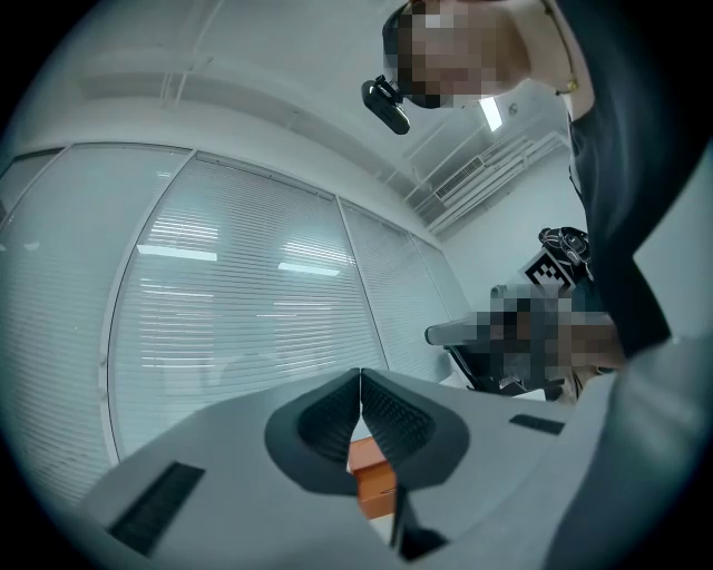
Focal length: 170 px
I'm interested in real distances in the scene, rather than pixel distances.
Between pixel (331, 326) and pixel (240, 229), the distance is 634 millimeters.
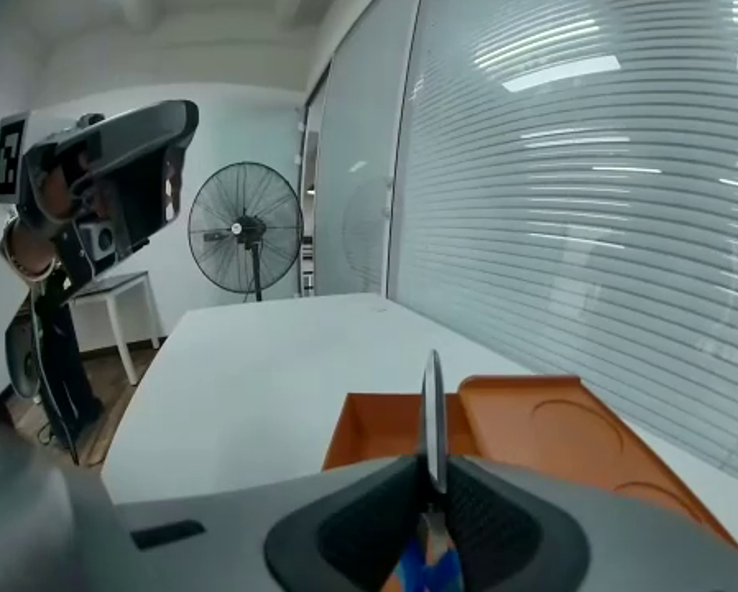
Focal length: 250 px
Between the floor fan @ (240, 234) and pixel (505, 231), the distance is 1596 millimeters.
